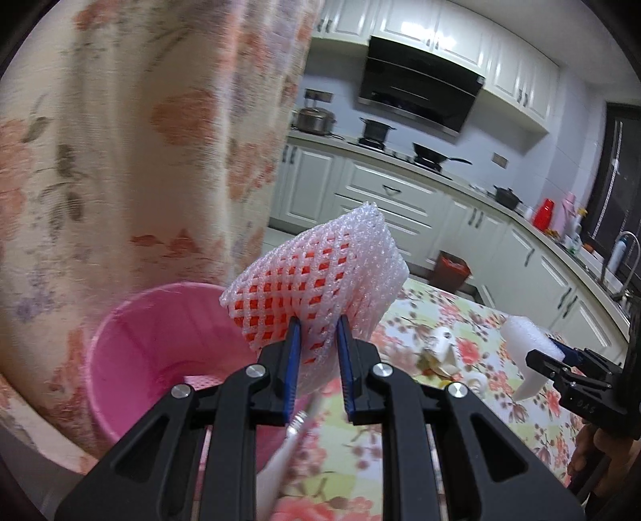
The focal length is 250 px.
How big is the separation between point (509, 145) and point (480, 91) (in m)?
0.554

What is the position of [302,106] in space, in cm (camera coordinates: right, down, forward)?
(-14.8, -140.9, 188.7)

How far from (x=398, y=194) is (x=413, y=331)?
4.434ft

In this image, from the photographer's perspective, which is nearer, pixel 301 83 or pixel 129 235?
pixel 129 235

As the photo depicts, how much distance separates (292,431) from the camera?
0.247m

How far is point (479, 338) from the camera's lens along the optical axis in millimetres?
436

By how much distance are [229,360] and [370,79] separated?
203.7cm

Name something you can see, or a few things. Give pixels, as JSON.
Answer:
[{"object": "foam fruit net", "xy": [321, 281]}]

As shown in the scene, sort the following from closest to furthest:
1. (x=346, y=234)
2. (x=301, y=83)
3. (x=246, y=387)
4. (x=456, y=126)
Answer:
(x=246, y=387)
(x=346, y=234)
(x=456, y=126)
(x=301, y=83)

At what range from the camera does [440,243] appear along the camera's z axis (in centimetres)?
165.3

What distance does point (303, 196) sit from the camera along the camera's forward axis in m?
1.746

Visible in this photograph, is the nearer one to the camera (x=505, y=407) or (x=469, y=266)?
(x=505, y=407)

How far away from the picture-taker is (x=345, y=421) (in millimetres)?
256

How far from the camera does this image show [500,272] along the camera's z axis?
141.8cm

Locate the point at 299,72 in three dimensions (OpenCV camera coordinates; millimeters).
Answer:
(-45, -424, 426)

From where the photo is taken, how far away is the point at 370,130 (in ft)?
5.256

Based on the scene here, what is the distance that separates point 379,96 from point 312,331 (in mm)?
2101

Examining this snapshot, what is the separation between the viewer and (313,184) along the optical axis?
1683 millimetres
